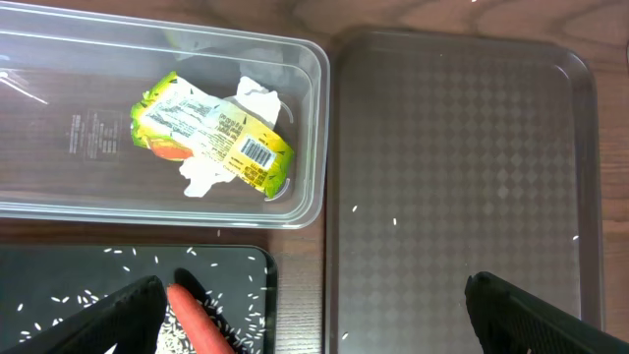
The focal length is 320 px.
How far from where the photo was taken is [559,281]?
0.35m

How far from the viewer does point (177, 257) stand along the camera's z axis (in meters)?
0.30

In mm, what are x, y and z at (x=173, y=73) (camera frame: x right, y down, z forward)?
(-120, -87, 266)

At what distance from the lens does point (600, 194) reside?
0.36 metres

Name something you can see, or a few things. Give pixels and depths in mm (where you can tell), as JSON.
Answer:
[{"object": "black tray", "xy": [59, 270], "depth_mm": 281}, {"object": "yellow-green wrapper", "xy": [211, 133], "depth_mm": 263}, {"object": "white tissue", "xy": [257, 97], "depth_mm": 286}, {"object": "clear tub", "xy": [306, 129]}]

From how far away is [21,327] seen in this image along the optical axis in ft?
0.90

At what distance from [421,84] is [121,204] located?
31.9cm

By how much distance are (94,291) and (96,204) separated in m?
0.08

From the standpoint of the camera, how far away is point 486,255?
13.30 inches

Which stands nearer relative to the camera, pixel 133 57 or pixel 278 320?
pixel 133 57

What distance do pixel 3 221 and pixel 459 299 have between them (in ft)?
1.43

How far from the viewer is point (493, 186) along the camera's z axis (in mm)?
343

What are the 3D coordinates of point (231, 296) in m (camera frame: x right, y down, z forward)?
(-0.081, 0.112, 0.300)

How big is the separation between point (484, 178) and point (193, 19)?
13.41 inches

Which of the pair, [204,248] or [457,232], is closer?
[204,248]

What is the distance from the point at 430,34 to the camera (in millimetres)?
343

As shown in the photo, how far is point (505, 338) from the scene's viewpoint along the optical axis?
0.08 m

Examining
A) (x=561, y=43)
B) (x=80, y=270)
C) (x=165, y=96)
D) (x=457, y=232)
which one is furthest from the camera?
(x=561, y=43)
